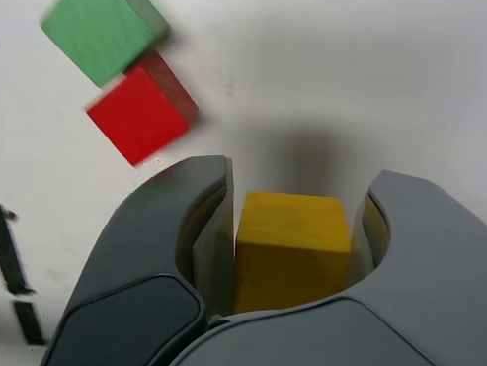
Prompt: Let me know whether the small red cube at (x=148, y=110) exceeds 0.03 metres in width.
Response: yes

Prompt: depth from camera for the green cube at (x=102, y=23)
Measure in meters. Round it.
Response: 0.18 metres

